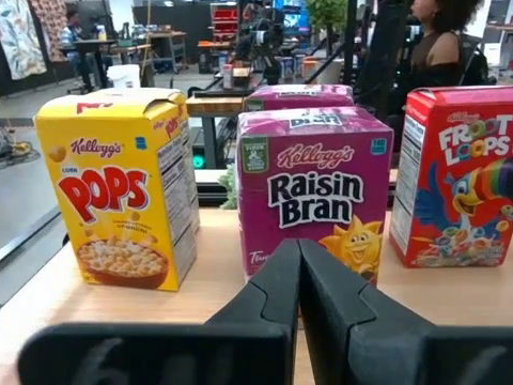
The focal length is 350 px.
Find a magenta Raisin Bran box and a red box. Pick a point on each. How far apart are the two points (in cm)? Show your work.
Magenta Raisin Bran box: pixel (313, 153), depth: about 16.2 cm
Red box: pixel (475, 126), depth: about 21.2 cm
Gap in the image plane: about 10.9 cm
Depth gap = 21.2 - 16.2 = 5.0 cm
Straight-line distance = sqrt(gap in the image plane^2 + depth gap^2) = sqrt(10.9^2 + 5.0^2) = 12.0 cm
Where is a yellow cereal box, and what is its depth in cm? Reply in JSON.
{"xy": [113, 135], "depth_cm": 19.7}
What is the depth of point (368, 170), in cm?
16.4
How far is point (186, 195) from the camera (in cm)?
24.9
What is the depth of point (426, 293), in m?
0.235
